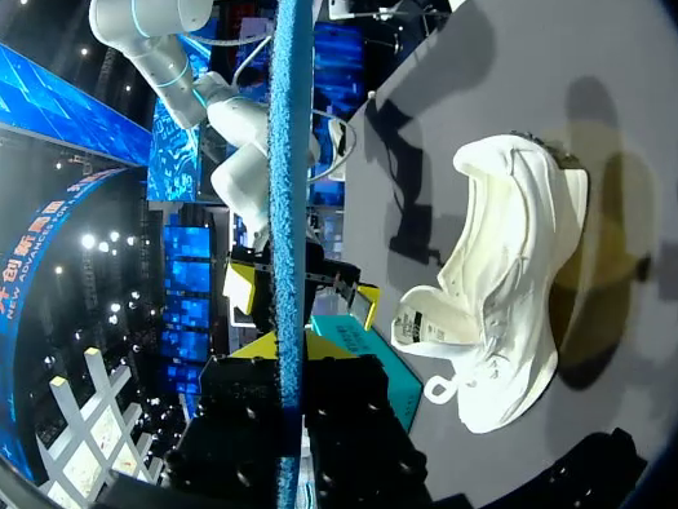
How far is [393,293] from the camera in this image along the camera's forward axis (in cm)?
57.3

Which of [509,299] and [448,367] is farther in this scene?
[448,367]

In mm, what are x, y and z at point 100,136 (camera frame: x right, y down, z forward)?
(-3990, -1939, 2960)

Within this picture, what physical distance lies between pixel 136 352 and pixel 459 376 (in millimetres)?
7201

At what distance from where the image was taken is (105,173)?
340.4 centimetres

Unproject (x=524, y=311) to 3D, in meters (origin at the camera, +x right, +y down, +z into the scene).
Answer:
(0.141, 0.046, 0.168)

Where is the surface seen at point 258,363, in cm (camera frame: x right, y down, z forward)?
(-2.6, 3.7, 8.3)

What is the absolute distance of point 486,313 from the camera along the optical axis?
16.7cm

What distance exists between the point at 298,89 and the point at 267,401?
8.2 centimetres

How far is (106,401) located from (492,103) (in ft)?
20.425

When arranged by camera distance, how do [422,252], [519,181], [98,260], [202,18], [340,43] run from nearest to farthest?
[519,181] < [202,18] < [422,252] < [340,43] < [98,260]

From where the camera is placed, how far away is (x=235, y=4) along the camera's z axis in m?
3.107

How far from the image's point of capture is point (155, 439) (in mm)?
4569

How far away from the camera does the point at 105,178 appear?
3.353 m

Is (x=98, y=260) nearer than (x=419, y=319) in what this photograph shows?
No

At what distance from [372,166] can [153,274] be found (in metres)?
6.554

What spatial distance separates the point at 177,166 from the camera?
1946 mm

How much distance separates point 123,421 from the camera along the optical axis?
3.546 m

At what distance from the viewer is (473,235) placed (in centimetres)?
22.5

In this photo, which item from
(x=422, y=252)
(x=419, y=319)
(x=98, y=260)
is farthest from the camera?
(x=98, y=260)

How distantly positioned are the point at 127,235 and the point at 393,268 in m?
6.197

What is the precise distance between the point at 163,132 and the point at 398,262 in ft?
7.677

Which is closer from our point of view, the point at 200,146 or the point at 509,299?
the point at 509,299
